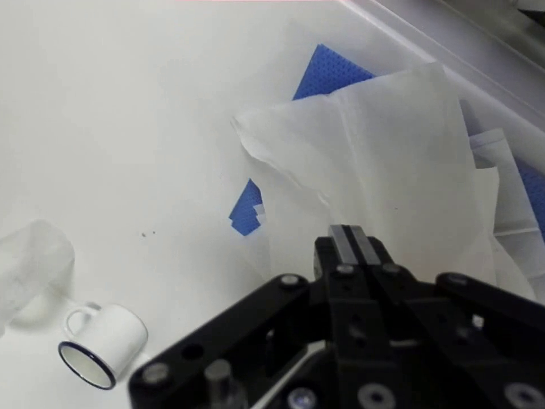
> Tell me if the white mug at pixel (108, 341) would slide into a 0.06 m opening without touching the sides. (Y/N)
N
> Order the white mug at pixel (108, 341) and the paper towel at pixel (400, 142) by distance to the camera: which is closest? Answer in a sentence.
Comparing how far the white mug at pixel (108, 341) and the paper towel at pixel (400, 142) are from the camera, the nearer is the paper towel.
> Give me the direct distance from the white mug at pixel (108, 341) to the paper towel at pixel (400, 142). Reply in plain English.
Straight-line distance, the white mug at pixel (108, 341) to the paper towel at pixel (400, 142): 17.8 in.
